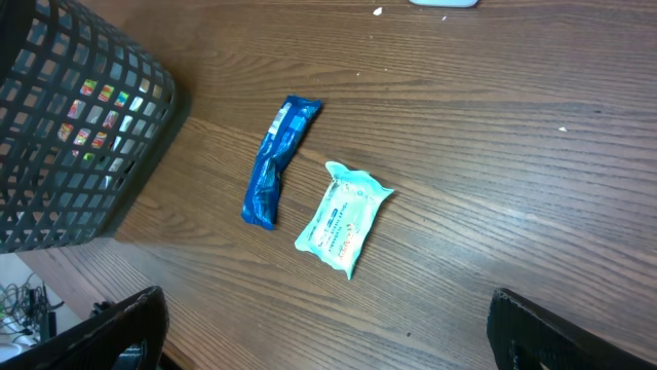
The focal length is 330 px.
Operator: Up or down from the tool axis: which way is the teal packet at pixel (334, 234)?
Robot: down
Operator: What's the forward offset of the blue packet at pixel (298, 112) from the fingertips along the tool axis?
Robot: roughly 37.2 centimeters
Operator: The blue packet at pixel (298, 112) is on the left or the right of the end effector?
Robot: left
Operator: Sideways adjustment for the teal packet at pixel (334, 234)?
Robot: right 0.8 centimeters
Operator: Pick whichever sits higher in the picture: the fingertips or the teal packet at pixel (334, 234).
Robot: the teal packet at pixel (334, 234)
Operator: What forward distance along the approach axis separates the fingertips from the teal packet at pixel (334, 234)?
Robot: roughly 26.0 centimeters
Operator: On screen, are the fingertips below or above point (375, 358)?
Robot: above
